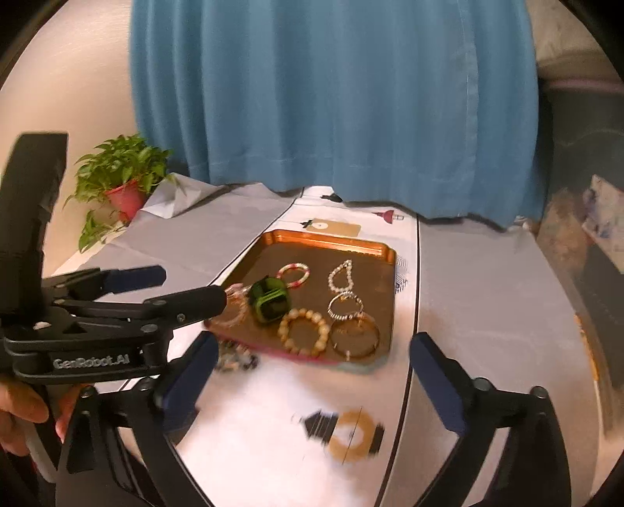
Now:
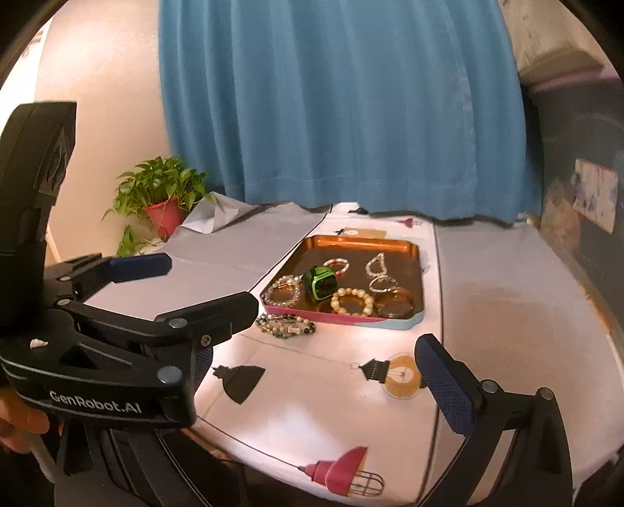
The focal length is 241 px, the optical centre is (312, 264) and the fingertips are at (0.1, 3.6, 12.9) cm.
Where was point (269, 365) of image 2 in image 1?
[203, 406]
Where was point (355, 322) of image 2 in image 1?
[303, 360]
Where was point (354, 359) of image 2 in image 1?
[296, 408]
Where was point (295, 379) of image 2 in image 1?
[228, 428]
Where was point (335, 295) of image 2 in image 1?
[285, 318]
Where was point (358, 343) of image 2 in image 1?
[304, 388]
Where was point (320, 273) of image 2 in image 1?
[268, 292]
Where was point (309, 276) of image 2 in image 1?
[256, 292]
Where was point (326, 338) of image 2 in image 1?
[268, 377]
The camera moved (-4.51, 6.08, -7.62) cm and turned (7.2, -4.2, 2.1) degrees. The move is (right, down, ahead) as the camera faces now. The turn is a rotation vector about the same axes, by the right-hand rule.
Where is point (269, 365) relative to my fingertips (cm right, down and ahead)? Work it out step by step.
Match in image 1: (203, 406)
Lens distortion: too large to triangulate
Depth ≈ 27.6 cm
Right of the camera ≈ -5.4 cm
Down from the camera ≈ 12.5 cm
From the fingertips = (right, down, depth) - fingertips = (-5.4, 12.5, 27.6) - (0.1, 3.6, 12.9) = (-5.5, 8.9, 14.7) cm
Would closing now pinch that exact spot? no
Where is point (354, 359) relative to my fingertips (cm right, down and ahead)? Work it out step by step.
Match in image 1: (296, 408)
Lens distortion: too large to triangulate
Depth ≈ 27.0 cm
Right of the camera ≈ 4.9 cm
Down from the camera ≈ 11.4 cm
From the fingertips = (right, down, depth) - fingertips = (4.9, 11.4, 27.0) - (0.1, 3.6, 12.9) = (4.8, 7.8, 14.1) cm
Would closing now pinch that exact spot? no
